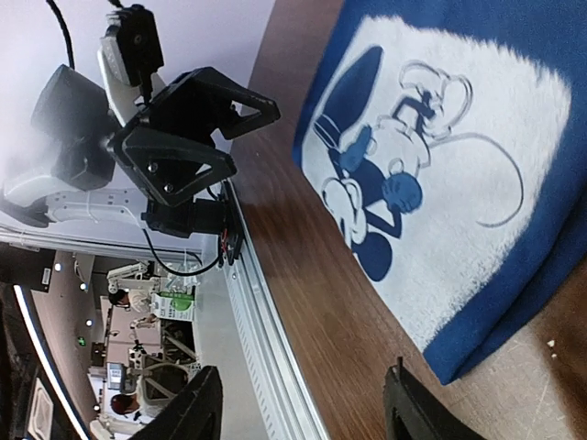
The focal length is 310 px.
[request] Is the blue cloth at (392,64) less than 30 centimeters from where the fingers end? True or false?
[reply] true
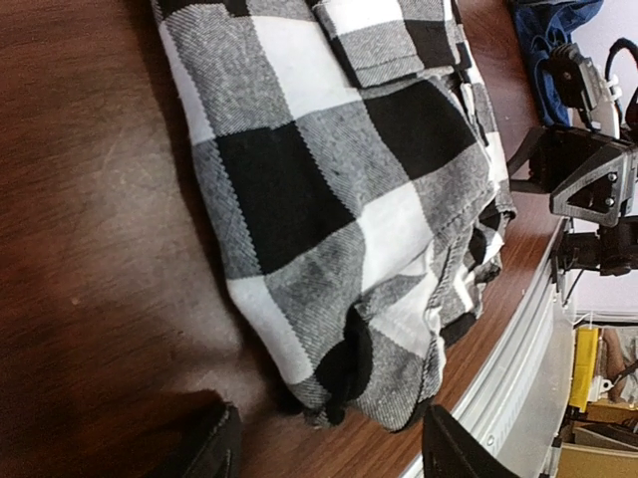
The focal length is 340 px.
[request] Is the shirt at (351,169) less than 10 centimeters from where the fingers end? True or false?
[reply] true
